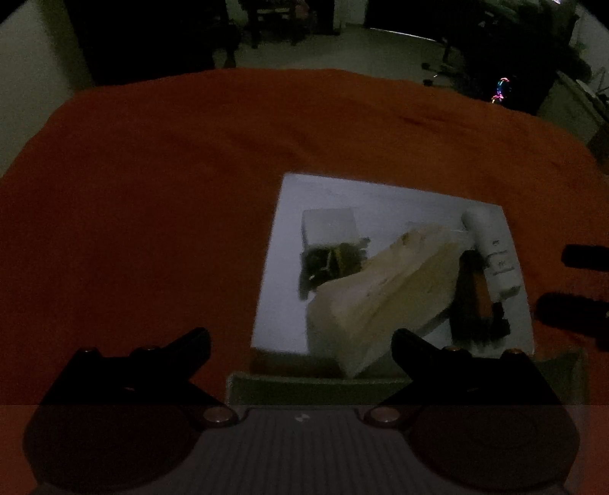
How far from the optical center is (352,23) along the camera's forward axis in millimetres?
2044

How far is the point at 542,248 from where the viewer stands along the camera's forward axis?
14.35 inches

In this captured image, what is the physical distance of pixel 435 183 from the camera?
1.379 feet

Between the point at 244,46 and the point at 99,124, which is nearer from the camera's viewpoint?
the point at 99,124

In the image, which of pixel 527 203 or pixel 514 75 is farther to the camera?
pixel 514 75

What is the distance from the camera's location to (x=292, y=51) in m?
1.729

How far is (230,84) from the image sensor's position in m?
0.575

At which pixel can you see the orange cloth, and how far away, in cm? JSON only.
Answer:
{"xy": [152, 190], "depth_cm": 41.8}

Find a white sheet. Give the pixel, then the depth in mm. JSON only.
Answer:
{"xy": [380, 198], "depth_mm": 364}

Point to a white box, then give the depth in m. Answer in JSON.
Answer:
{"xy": [328, 229], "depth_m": 0.314}

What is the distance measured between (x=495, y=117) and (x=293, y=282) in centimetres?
69.0

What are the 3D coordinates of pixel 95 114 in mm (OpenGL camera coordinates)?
(-550, 402, -525)

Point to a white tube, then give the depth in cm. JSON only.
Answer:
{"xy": [491, 251], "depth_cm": 31.1}

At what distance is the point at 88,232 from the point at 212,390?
340 millimetres

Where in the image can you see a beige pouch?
(383, 288)

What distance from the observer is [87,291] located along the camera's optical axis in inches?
13.10

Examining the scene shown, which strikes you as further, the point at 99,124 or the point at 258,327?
the point at 99,124

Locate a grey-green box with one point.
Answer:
(304, 388)

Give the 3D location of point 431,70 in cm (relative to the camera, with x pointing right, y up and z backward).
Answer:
(90.0, 138.6, -152.0)

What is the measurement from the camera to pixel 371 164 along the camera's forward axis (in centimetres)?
43.6

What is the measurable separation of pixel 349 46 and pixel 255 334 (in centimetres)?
241.7

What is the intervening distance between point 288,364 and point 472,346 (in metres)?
0.197

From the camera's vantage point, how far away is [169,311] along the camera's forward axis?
1.071 ft
